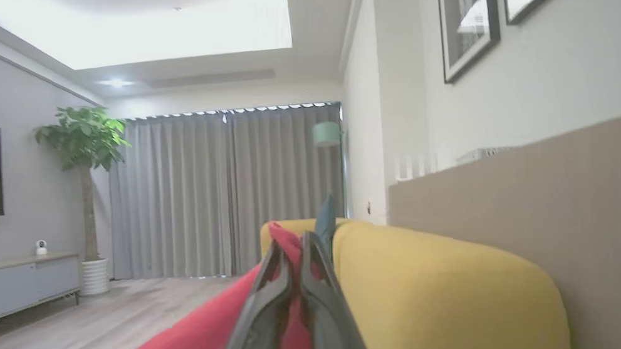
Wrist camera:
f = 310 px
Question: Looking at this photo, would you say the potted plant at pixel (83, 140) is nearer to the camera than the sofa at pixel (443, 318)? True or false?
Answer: False.

